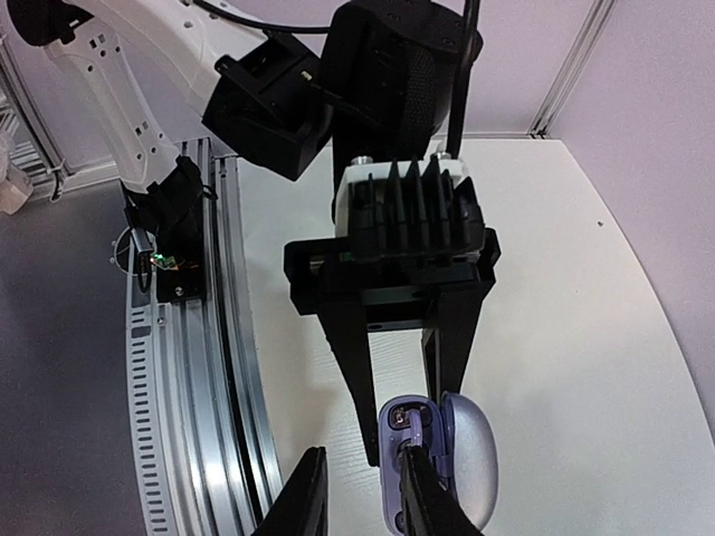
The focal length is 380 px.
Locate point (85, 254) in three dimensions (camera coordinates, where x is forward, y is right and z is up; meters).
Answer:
(0.482, -0.420, 0.020)

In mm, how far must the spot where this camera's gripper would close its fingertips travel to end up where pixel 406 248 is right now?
58

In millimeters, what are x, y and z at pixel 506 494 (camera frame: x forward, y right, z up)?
(387, 181, -279)

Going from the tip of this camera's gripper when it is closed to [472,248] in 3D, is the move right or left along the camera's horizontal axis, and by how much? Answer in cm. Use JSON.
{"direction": "right", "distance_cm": 2.8}

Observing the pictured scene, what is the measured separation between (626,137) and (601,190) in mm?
130

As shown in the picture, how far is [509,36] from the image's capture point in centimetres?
57.5

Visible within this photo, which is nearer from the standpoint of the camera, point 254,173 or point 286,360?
point 286,360

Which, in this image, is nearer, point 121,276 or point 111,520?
point 111,520

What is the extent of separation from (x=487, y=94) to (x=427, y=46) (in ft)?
2.135

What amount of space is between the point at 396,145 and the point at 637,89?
0.658 metres

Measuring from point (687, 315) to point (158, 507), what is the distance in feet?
2.809

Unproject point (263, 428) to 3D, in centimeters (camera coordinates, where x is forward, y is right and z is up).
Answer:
(40.3, -11.0, -18.5)

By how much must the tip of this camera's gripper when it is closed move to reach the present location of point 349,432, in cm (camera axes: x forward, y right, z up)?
(32.0, -1.3, -13.9)

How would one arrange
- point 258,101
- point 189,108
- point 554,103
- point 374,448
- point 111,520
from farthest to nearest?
point 554,103
point 189,108
point 111,520
point 258,101
point 374,448

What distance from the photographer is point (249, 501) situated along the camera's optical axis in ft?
1.170

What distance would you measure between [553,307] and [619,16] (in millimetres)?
577

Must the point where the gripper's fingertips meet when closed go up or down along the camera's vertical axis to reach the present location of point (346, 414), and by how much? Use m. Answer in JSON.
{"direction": "down", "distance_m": 0.120}

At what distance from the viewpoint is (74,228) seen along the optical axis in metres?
0.501

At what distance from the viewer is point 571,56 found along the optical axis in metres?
0.625

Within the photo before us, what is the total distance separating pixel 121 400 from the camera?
0.389m

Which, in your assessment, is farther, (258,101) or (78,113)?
(78,113)

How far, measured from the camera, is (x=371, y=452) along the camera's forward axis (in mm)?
155

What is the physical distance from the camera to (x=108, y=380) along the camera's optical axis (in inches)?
15.71

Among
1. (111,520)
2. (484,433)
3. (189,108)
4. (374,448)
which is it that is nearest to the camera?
(484,433)

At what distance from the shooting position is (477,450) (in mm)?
126

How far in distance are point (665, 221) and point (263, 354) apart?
2.305 ft

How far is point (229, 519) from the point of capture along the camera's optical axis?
1.121 feet
